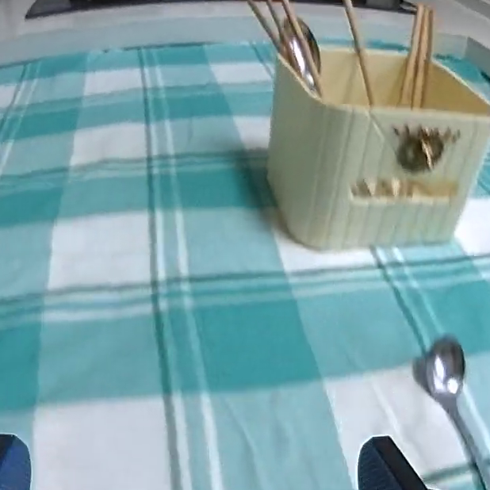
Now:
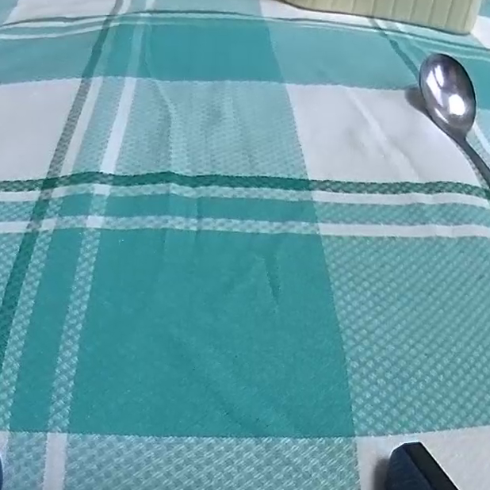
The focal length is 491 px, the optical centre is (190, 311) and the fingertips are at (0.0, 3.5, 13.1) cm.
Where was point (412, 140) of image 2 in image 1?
[419, 426]
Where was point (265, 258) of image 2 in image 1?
out of view
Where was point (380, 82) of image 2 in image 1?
[393, 358]
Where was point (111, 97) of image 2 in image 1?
[197, 424]
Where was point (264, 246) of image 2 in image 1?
out of view
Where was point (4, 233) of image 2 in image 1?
out of view
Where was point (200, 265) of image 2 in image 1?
out of view
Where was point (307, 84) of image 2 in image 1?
[340, 378]
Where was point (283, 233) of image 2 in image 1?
out of view
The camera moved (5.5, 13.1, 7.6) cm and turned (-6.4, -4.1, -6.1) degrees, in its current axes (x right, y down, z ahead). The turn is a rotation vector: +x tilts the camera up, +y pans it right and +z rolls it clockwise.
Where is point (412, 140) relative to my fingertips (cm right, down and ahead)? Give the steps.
Match in image 1: (419, 426)
Lens distortion: too large to triangulate
Depth by eye ≈ 19.0 cm
Right of the camera ≈ 9.7 cm
Down from the camera ≈ -7.5 cm
Offset = (right, down, depth) - fingertips = (9.7, -7.5, 19.0) - (0.0, 3.5, 13.1) = (9.7, -11.0, 5.9) cm
Between the fingers? no
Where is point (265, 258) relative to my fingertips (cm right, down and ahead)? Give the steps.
Match in image 1: out of view, so can't triangulate
Depth by eye ≈ 15.1 cm
Right of the camera = (x - centre x) · depth / focal length = (265 - 190) · 15.1 / 491 = 2.3 cm
Down from the camera = (y - centre y) · depth / focal length = (258 - 311) · 15.1 / 491 = -1.6 cm
Offset = (right, down, depth) - fingertips = (2.3, -1.6, 15.1) - (0.0, 3.5, 13.1) = (2.3, -5.1, 2.0) cm
Between the fingers? no
